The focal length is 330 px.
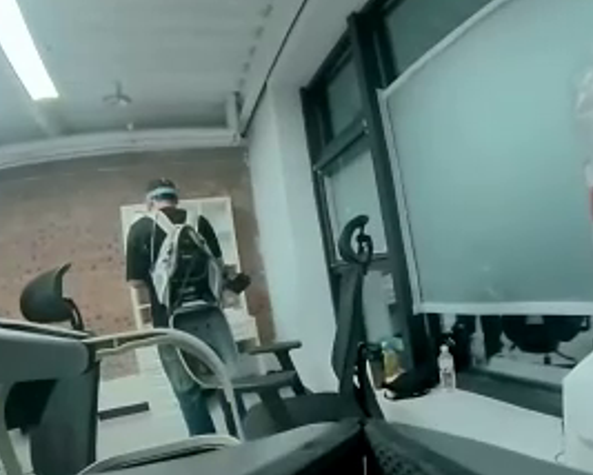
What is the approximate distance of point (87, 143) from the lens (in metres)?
2.96

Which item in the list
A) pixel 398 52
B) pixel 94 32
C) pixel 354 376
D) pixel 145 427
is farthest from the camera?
pixel 145 427

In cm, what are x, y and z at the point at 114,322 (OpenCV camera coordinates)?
(-176.1, 78.7, 305.9)

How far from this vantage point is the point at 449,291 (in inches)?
59.71

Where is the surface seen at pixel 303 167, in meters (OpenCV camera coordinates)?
(0.046, -0.567, 2.702)

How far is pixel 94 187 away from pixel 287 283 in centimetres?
215.8

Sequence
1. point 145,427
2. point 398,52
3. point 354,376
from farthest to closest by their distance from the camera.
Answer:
1. point 145,427
2. point 398,52
3. point 354,376

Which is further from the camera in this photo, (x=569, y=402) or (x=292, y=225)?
(x=292, y=225)

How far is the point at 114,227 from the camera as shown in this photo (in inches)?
125.88

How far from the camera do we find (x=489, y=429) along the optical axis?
38.75 inches

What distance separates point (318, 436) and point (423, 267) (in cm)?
173.3

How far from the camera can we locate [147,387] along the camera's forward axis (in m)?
2.49

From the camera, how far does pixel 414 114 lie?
161.1cm

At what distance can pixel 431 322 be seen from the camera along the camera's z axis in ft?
5.61

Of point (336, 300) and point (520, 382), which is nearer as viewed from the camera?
point (520, 382)

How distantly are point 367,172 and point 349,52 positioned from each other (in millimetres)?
905

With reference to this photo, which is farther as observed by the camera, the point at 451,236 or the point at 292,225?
the point at 292,225

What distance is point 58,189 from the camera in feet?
10.13

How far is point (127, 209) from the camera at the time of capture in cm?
299.4

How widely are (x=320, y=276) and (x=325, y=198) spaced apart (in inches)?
24.31

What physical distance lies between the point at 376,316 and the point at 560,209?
64.54 inches

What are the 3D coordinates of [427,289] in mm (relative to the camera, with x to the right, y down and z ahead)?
(696, 280, 1677)

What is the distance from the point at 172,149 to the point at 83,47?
136.1cm
